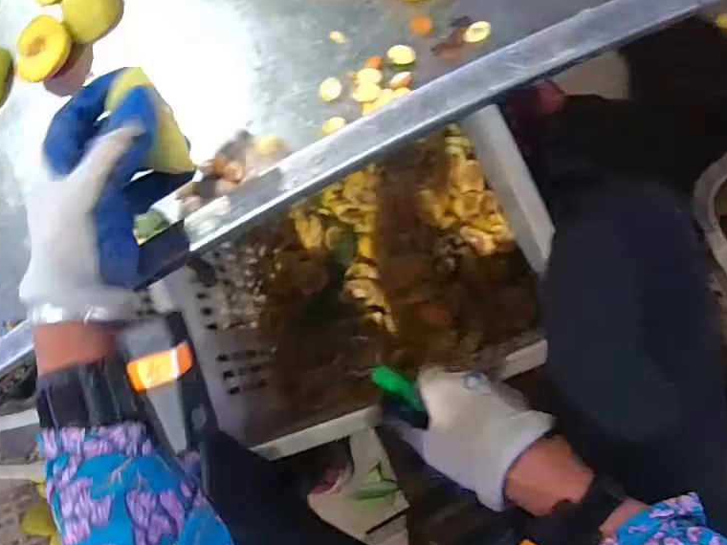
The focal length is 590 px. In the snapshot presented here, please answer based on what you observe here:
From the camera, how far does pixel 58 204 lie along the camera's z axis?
27.1 centimetres

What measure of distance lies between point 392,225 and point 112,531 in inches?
20.24

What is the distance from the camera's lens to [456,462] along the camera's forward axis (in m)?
0.36

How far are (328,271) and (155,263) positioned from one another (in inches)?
14.80

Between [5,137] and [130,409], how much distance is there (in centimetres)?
32.7

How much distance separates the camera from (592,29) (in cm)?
29.0

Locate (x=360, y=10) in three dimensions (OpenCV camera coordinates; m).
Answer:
(0.000, -0.177, 0.371)

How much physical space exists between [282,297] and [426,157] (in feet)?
0.82

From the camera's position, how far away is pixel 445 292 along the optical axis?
0.65 m

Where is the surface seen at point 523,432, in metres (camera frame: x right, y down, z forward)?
(0.103, 0.100, 0.354)

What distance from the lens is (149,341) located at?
0.27 meters

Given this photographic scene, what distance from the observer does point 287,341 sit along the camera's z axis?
2.311 feet

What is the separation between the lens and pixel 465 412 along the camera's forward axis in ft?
1.22

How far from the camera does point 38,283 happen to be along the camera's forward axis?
0.904 feet

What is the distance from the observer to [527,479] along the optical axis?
0.33 m

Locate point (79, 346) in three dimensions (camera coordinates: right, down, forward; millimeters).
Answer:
(-145, 36, 274)

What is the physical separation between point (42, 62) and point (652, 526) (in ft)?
1.82

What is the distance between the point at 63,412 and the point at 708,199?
484 millimetres
